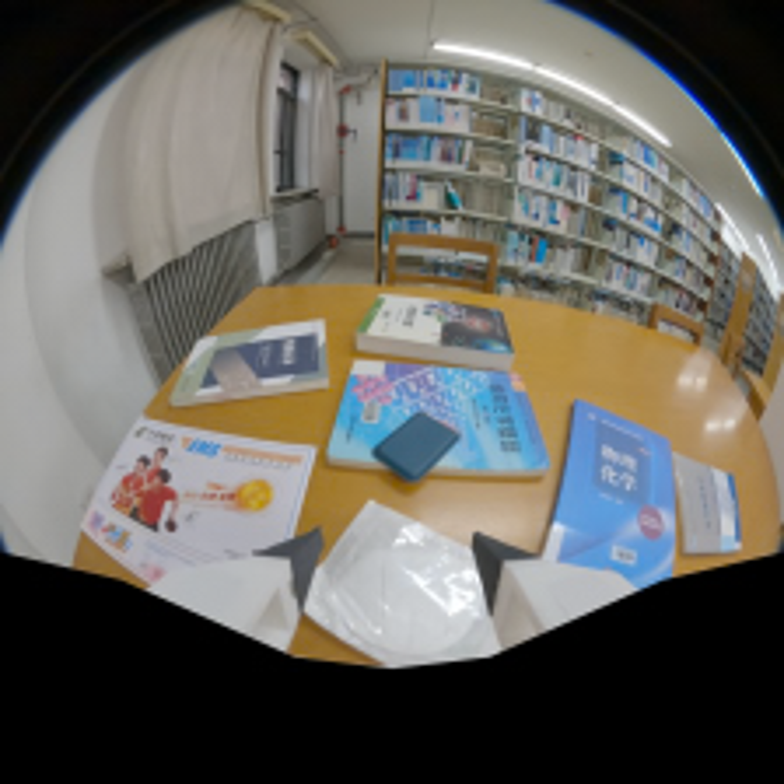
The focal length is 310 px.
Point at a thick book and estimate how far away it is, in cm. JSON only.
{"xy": [414, 327], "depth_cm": 51.5}
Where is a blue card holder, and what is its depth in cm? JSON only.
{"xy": [421, 442], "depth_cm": 33.9}
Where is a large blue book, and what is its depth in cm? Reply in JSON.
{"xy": [617, 498], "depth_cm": 27.9}
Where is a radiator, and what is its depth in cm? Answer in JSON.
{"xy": [299, 225], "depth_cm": 281.2}
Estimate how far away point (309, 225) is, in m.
3.138
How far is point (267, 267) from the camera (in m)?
2.553
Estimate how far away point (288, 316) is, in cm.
61.3
